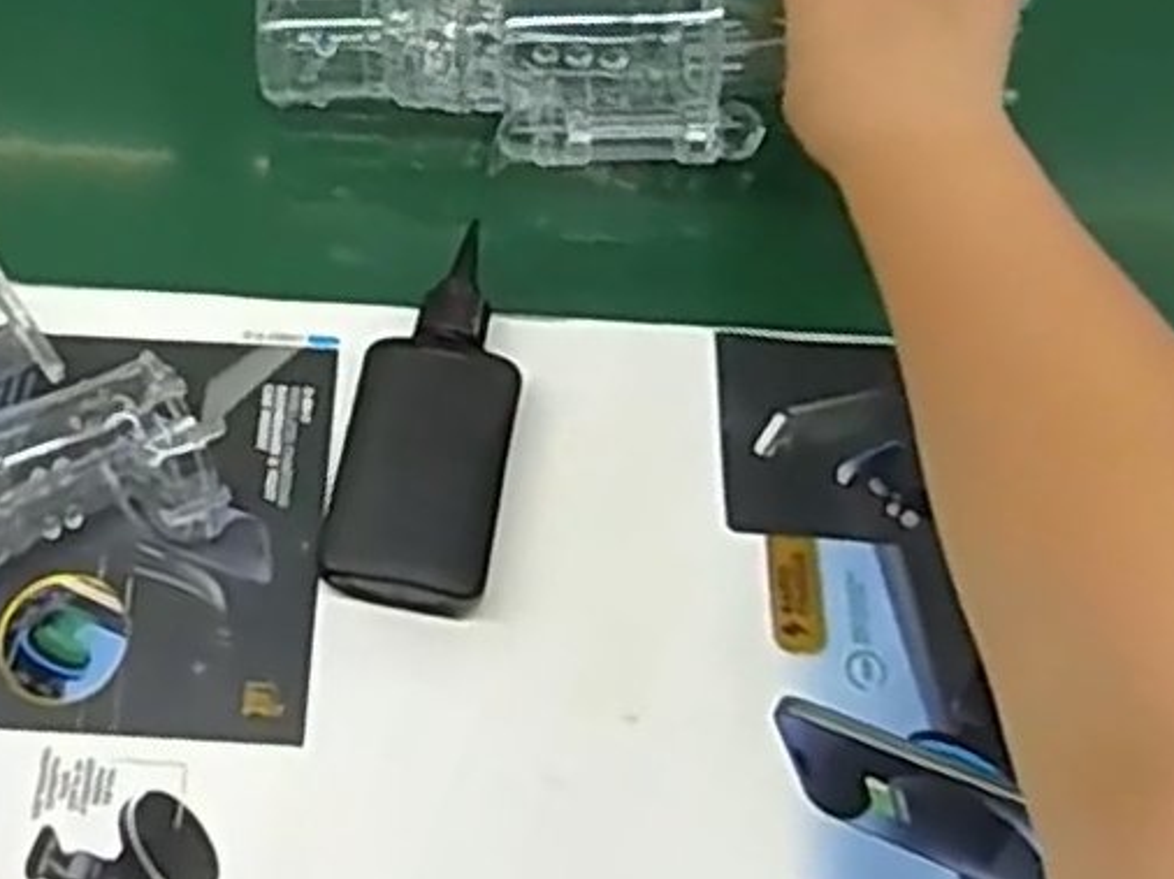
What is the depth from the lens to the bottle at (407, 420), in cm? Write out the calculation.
Edges: (472, 222), (404, 610)
Actual size parallel to the image plane: about 13.7 cm
Size in pixels = sqrt((472 - 404)^2 + (610 - 222)^2) = 394 px
Focal length: about 1420 px
Depth = focal length * actual size / size in pixels = 1420 * 13.7 / 394 = 49.4 cm
